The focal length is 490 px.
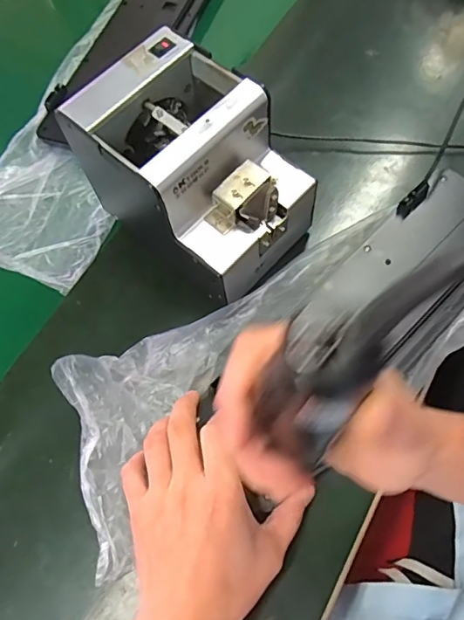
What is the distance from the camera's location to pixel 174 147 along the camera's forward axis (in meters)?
0.376

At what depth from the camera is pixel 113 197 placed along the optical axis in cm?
49.8

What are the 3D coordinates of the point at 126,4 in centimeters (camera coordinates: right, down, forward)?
(-14.1, -40.6, 65.7)

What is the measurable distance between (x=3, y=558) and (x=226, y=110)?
39.9 centimetres

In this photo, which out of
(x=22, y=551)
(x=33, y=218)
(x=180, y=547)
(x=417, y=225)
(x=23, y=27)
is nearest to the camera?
(x=180, y=547)

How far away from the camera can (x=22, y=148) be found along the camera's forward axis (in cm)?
57.0

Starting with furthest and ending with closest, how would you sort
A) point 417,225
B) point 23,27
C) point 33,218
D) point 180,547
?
point 23,27, point 33,218, point 417,225, point 180,547

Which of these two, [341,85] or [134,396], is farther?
[341,85]

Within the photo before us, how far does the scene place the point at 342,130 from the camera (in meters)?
0.551

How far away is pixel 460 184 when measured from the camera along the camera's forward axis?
488 mm

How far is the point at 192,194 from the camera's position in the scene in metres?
0.421

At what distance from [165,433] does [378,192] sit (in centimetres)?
33.6

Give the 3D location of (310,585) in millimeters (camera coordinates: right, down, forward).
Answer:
(62, 215, 385)

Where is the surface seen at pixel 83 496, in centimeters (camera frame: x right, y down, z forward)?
(-12.0, 15.0, 39.6)

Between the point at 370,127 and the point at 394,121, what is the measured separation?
0.092ft

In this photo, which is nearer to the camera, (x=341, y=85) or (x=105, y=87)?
(x=105, y=87)

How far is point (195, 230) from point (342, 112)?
267 mm

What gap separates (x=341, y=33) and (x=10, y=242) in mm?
471

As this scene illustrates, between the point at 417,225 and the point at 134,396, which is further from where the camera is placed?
the point at 417,225

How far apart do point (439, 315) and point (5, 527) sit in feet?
1.349

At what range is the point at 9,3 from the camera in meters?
0.798

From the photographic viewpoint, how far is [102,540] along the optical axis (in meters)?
0.388

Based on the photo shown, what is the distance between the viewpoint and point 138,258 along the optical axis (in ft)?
1.629
